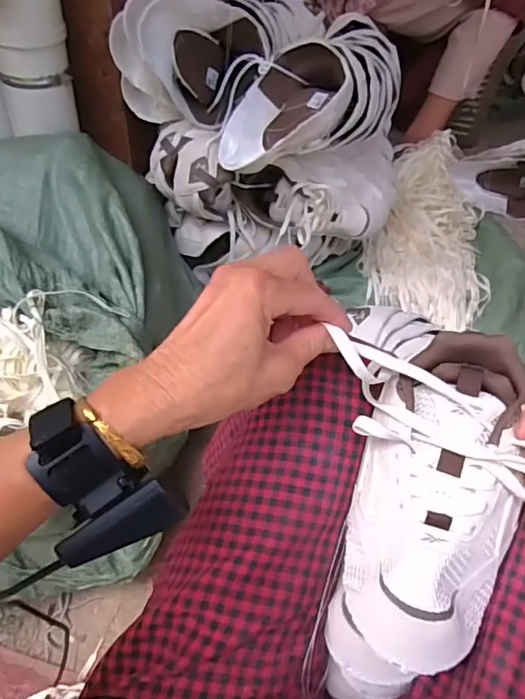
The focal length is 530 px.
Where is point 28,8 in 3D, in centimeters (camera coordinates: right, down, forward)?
(-33.3, -48.6, 74.8)

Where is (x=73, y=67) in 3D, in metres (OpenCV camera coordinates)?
(-0.308, -0.460, 0.855)

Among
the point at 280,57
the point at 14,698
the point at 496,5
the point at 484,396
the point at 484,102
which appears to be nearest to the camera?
the point at 484,396

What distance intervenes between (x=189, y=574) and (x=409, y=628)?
5.61 inches

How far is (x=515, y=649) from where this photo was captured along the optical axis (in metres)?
0.309

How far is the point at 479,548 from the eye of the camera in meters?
0.329

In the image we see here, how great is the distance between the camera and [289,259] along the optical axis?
12.59 inches

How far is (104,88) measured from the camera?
901 millimetres

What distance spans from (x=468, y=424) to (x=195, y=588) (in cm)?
20.7

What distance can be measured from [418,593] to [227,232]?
67.2cm

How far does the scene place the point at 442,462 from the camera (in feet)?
1.097

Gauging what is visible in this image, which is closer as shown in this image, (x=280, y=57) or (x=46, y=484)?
(x=46, y=484)

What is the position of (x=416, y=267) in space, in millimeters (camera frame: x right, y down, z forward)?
(292, -155, 995)

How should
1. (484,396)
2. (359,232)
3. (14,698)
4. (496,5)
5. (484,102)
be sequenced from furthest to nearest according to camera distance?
(484,102) → (496,5) → (359,232) → (14,698) → (484,396)

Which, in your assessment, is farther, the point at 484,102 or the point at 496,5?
the point at 484,102

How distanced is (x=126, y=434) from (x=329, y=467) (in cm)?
15.6

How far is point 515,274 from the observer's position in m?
0.977

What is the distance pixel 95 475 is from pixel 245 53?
72.7cm

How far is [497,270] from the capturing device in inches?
41.30

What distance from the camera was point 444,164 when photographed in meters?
1.181

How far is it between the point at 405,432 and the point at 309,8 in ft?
2.954

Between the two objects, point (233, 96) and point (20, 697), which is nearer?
point (20, 697)

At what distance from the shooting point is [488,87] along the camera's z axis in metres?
1.323
